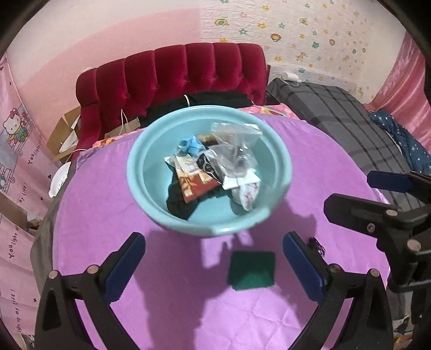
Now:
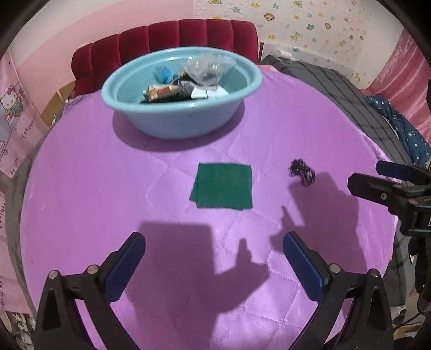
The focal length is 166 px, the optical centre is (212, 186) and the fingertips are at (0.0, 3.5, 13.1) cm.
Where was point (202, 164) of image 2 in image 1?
[235, 253]
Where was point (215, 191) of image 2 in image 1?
[246, 275]
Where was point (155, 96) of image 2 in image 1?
[190, 194]
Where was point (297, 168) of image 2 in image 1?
[312, 246]
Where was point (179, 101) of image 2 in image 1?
[211, 195]
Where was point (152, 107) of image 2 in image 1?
[189, 225]
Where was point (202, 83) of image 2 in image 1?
[232, 167]
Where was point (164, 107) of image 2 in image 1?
[201, 225]
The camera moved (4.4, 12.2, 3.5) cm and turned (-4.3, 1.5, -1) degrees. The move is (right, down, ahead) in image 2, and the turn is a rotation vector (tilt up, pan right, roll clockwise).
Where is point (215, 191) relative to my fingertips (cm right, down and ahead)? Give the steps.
In image 1: (246, 275)
Lens distortion: too large to triangulate
Estimated depth ≈ 21.2 cm
Right of the camera = (x − centre x) × depth ÷ focal length = (215 − 212) × 21.2 ÷ 166 = 0.4 cm
Down from the camera = (y − centre y) × depth ÷ focal length = (191 − 186) × 21.2 ÷ 166 = 0.6 cm
Offset = (right, down, depth) − fingertips = (0.4, 0.6, 21.2) − (0.0, 3.5, 13.1) = (0.4, -2.9, 8.1) cm
If I closed now, would that point be between the fingertips? no
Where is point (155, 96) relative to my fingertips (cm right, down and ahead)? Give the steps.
In image 1: (190, 194)
Lens distortion: too large to triangulate
Estimated depth ≈ 20.5 cm
Right of the camera ≈ -8.3 cm
Down from the camera ≈ -13.0 cm
Offset = (right, down, depth) − fingertips = (-8.3, -13.0, 20.5) − (0.0, 3.5, 13.1) = (-8.3, -16.5, 7.4) cm
If I closed now, would that point be between the fingertips? no
